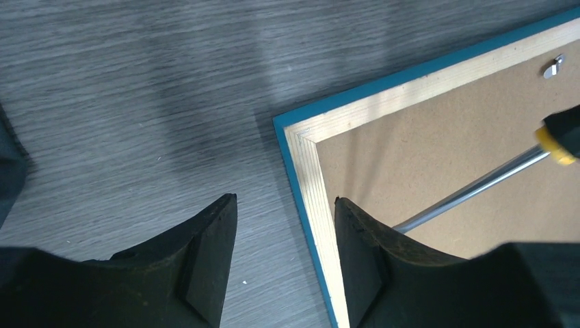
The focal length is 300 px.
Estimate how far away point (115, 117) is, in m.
0.138
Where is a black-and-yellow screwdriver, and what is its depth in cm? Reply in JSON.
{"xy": [559, 133], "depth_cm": 10.5}
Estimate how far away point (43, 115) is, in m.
0.128
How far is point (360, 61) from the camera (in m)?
0.169
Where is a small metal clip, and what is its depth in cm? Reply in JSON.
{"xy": [552, 70], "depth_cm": 20.8}
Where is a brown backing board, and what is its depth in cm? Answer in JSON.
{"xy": [403, 160], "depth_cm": 19.9}
